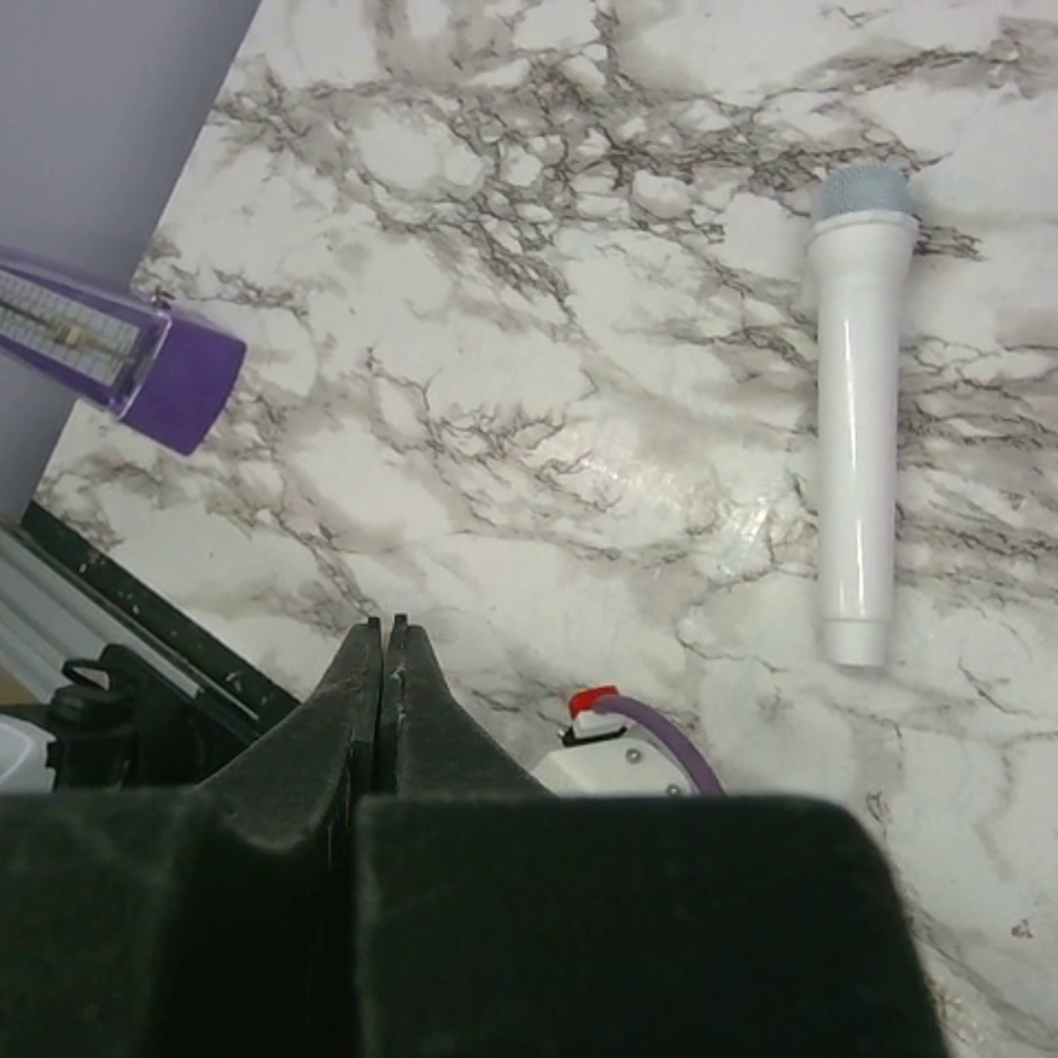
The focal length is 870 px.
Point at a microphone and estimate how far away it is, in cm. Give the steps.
Position in the image: (865, 225)
Edge pixels: (836, 663), (867, 163)
Span in pixels = √((867 − 836)² + (663 − 163)²) = 501 px
Actual span ≈ 22.9 cm
Depth = focal length × actual span ÷ span in pixels = 870 × 22.9 ÷ 501 = 39.8 cm
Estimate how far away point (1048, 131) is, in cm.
40.2
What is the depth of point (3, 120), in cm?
60.4
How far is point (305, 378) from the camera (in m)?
0.588
